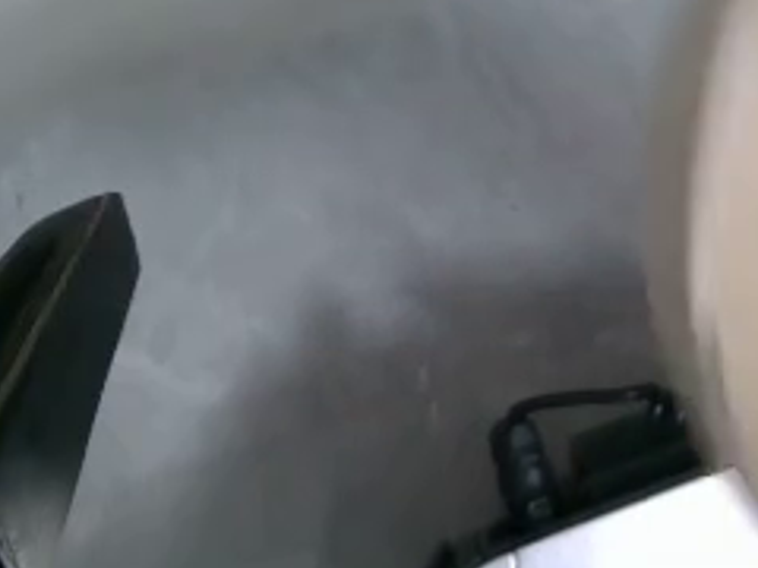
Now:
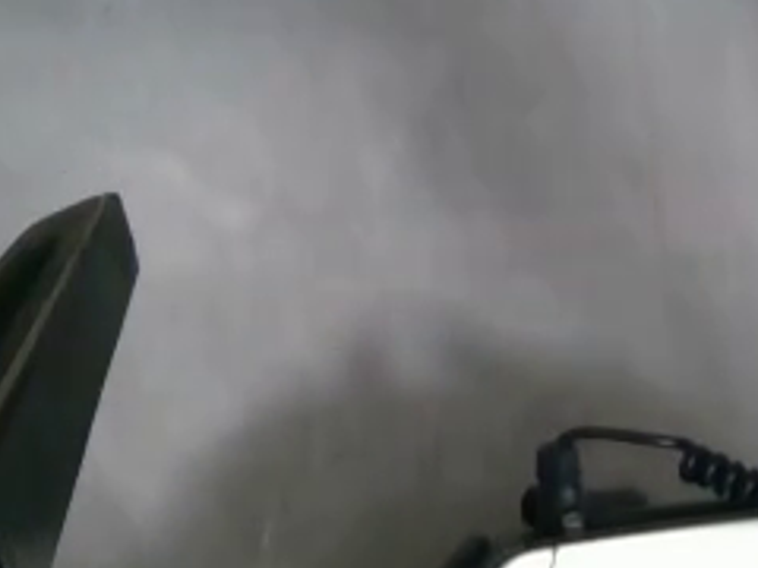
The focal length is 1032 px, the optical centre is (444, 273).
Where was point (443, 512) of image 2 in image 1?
[464, 470]
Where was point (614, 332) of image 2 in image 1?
[608, 233]
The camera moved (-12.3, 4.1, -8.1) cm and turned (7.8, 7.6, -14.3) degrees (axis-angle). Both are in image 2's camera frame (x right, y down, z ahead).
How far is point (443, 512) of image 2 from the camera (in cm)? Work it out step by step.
In image 1: (464, 470)
Lens distortion: small
Without the rotation = (464, 470) rotated by (-7.8, -7.6, 14.3) degrees = (256, 603)
Disparity in x = 256 − 443 = -187 px
Pixels from centre = 256 − 444 = -188 px
Depth = (focal length × move right − pixels from centre × move ahead) ÷ disparity = (1032 × (-12.3) − (-188) × (-8.1)) ÷ (-187) = (-12693.6 − 1522.8) ÷ (-187) = -14216.4 ÷ (-187) = 76.0 cm
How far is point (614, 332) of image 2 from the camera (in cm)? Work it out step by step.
In image 1: (608, 233)
Lens distortion: small
Without the rotation = (608, 233) rotated by (-7.8, -7.6, 14.3) degrees = (459, 397)
Disparity in x = 459 − 614 = -155 px
Pixels from centre = 459 − 444 = 15 px
Depth = (focal length × move right − pixels from centre × move ahead) ÷ disparity = (1032 × (-12.3) − 15 × (-8.1)) ÷ (-155) = (-12693.6 − (-121.5)) ÷ (-155) = -12572.1 ÷ (-155) = 81.1 cm
